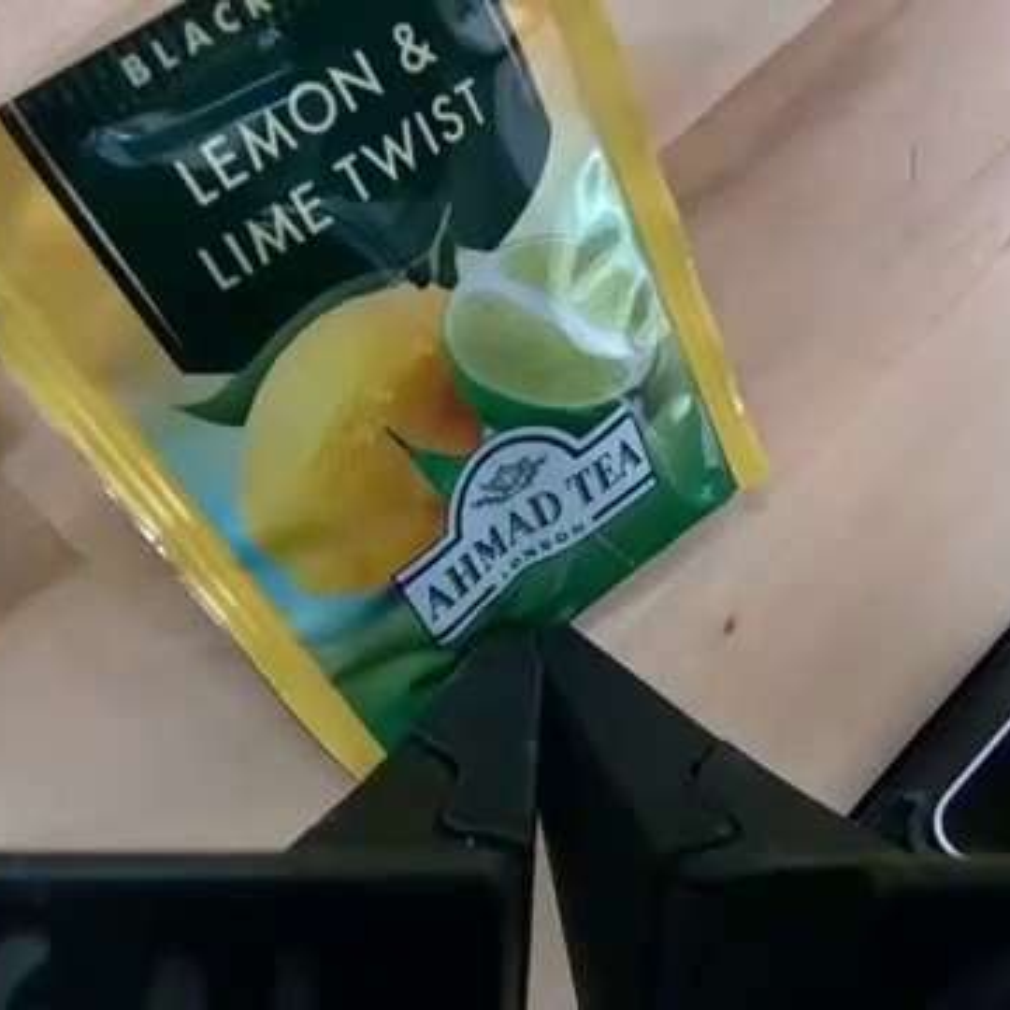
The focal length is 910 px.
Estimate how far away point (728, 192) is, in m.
0.09
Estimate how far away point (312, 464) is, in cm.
7.8
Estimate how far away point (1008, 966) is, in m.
0.04
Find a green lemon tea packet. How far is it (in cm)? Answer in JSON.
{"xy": [301, 239], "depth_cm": 7.4}
